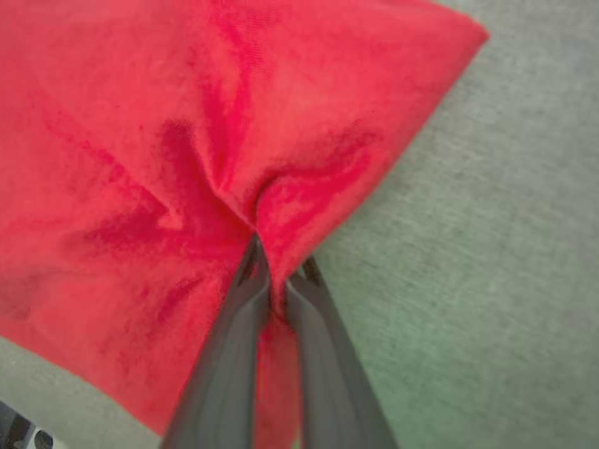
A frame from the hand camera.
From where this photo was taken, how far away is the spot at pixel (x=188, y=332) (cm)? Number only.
10.0
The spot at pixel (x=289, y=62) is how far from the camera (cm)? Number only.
9.9
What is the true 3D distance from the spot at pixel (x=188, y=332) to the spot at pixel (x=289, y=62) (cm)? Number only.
9.6
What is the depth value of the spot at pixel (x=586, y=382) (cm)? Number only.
9.9
